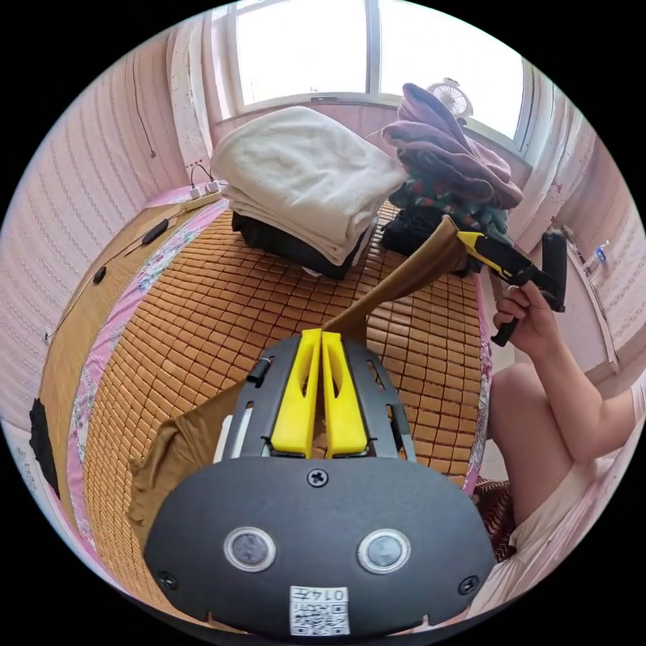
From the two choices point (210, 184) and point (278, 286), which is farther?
point (210, 184)

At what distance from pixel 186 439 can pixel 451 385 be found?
1.391 ft

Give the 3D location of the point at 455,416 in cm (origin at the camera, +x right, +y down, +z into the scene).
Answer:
(19.7, 13.1, 23.1)

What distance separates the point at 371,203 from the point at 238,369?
32.0 cm

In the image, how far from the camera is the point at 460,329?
0.978ft

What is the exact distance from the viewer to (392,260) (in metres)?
0.374

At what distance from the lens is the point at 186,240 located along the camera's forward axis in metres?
0.487

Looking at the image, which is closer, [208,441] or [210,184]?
[208,441]

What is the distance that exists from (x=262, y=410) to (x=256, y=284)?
1.059ft

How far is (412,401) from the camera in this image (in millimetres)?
246

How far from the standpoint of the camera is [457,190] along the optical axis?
278 mm

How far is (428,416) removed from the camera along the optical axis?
9.21 inches

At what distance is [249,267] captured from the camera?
0.372 metres

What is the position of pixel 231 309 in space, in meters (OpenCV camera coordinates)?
(-0.173, -0.037, 0.324)

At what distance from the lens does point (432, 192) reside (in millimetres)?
310

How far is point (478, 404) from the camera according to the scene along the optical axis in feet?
0.785

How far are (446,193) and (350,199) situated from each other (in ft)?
0.865

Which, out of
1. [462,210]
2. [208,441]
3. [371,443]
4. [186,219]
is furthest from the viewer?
[186,219]

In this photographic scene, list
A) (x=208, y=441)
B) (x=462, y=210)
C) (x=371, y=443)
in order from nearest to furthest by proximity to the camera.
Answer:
(x=371, y=443) → (x=208, y=441) → (x=462, y=210)

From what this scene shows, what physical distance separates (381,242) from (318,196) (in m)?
0.228

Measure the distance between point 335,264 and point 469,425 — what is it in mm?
338

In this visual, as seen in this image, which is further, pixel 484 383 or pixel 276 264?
pixel 276 264

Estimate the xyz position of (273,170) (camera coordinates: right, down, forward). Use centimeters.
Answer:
(-8.0, -24.3, 22.4)
